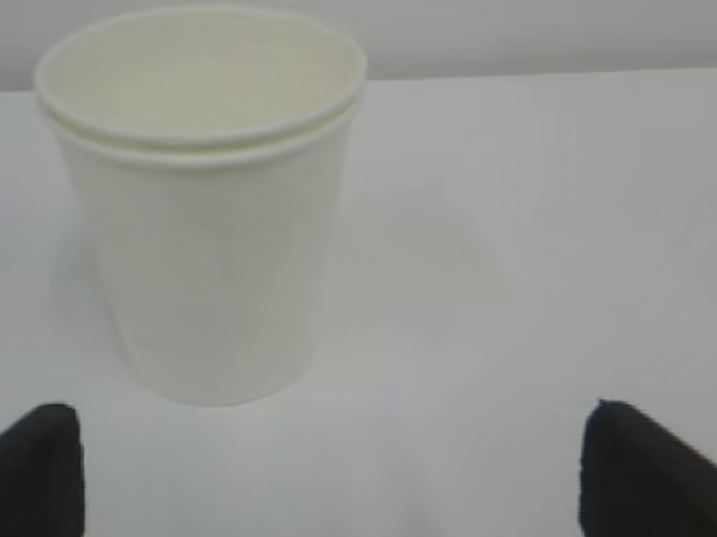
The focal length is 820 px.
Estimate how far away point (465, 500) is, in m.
0.193
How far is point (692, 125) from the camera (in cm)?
34.9
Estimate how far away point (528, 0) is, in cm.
39.2
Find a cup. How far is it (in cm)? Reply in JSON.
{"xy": [204, 208], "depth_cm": 16.9}
